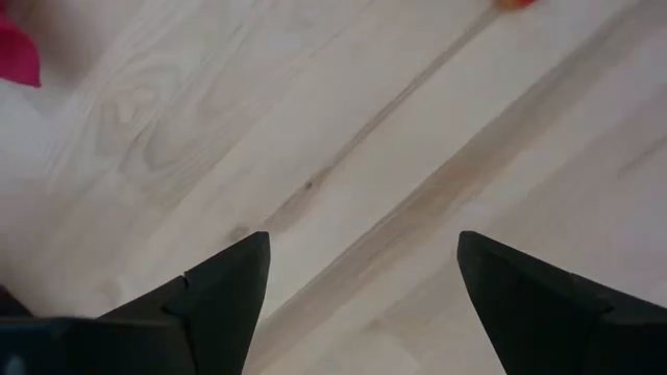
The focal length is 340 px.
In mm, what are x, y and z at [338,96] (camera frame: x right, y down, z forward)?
(1, -54, 194)

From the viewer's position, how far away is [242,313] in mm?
83

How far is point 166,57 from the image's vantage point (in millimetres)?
198

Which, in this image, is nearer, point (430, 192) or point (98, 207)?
point (430, 192)

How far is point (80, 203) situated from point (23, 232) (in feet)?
0.163

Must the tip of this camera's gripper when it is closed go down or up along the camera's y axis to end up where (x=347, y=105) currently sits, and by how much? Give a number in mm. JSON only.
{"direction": "up", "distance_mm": 68}

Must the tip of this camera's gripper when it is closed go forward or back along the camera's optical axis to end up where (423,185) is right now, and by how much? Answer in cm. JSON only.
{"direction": "forward", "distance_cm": 9.0}

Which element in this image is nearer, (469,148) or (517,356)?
(517,356)

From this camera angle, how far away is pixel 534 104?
186 millimetres

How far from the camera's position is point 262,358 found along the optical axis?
0.754ft

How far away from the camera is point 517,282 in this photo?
0.077 m

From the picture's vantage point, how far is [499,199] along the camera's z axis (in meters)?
0.197

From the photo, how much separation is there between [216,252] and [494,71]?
19.9 centimetres

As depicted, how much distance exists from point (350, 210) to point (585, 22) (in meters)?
0.162

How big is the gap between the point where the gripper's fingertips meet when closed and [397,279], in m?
0.112

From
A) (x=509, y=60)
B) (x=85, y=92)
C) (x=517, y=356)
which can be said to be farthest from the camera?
(x=85, y=92)

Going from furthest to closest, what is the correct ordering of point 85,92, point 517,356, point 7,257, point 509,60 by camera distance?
point 7,257 > point 85,92 > point 509,60 > point 517,356

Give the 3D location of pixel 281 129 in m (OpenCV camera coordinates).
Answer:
(-0.032, -0.036, 0.200)

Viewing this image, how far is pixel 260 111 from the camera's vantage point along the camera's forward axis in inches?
7.86

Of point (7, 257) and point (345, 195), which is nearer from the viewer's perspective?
point (345, 195)

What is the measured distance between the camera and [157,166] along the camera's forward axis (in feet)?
0.693

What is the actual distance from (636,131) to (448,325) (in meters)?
0.154

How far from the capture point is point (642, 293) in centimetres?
20.0

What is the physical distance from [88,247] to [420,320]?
0.743 ft

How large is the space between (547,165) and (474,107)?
54 millimetres

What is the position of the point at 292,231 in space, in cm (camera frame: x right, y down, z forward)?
(-2.7, 2.5, 21.1)

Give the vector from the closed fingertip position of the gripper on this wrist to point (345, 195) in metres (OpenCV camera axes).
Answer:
(-0.005, -0.017, 0.095)
